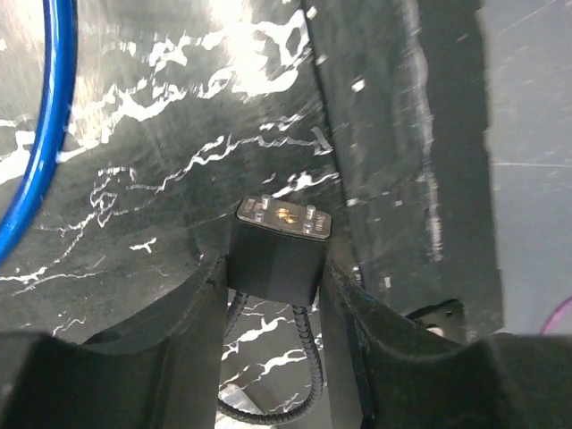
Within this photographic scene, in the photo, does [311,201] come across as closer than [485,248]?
Yes

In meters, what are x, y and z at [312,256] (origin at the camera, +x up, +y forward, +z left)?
(-0.014, 0.128, -0.009)

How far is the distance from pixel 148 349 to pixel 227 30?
198 millimetres

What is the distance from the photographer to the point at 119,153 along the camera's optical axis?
217mm

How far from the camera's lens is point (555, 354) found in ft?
0.108

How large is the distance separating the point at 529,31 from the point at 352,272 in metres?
0.208

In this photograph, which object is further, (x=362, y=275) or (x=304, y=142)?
(x=362, y=275)

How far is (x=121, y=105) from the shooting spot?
0.210 meters

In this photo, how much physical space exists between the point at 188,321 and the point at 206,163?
0.530 ft

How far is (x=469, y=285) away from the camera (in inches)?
12.87

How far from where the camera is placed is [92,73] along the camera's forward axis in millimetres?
202

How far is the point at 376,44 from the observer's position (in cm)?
24.2

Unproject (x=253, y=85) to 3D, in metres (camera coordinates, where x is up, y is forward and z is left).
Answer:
(0.076, 0.227, 0.019)

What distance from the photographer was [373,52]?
24.3 centimetres

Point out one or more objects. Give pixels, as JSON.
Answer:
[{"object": "black cable lock", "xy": [282, 246]}, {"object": "blue cable", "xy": [32, 179]}]

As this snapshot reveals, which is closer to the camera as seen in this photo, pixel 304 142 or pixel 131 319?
pixel 131 319

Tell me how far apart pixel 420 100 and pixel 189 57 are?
0.152m

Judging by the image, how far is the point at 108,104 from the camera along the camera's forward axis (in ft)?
0.683
